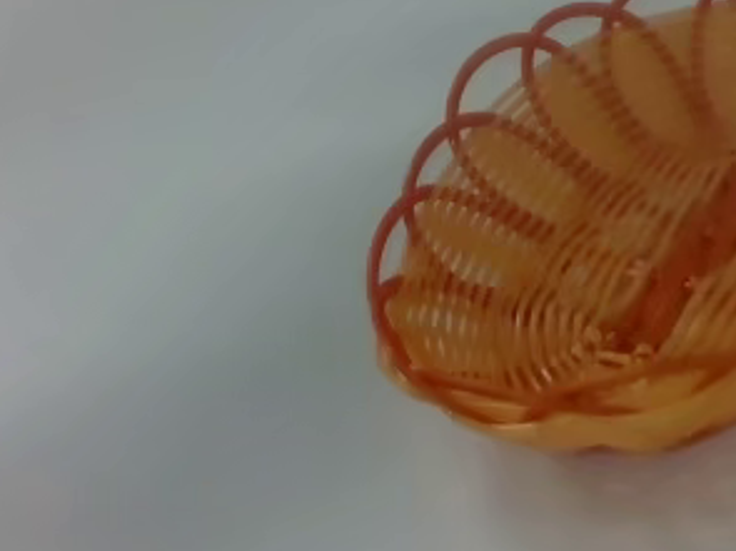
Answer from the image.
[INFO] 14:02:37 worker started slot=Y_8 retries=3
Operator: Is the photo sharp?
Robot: No, the photo looks soft and somewhat blurry.
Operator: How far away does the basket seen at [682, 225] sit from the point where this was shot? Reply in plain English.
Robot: Approximately 403 millimeters.
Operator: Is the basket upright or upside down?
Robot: Upright
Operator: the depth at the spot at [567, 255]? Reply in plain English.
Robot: 410 millimeters from the camera.
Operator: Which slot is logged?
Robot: The logged slot is Y_8.
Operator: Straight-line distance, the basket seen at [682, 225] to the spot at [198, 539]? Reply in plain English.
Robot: Somewhere around 151 millimeters.
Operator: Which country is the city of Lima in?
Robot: Peru
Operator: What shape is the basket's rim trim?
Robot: It is a row of overlapping rounded loops.
